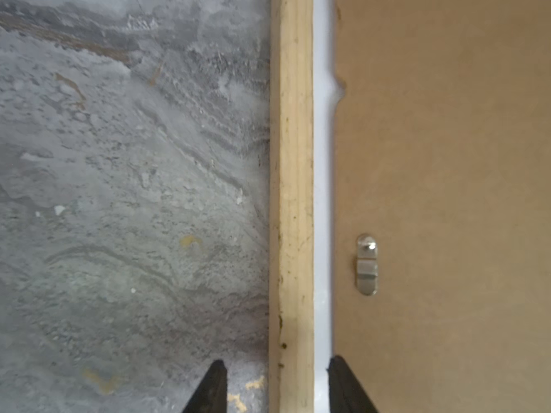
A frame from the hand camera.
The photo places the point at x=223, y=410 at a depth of 8.4 cm.
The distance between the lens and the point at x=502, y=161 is 13.6 cm.
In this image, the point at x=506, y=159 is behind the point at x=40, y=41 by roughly 2.2 cm.
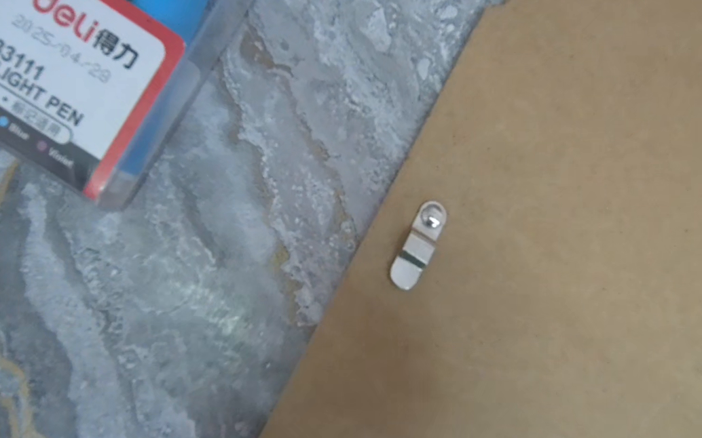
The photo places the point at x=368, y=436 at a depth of 12.0 cm.
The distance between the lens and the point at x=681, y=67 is 13.6 cm.
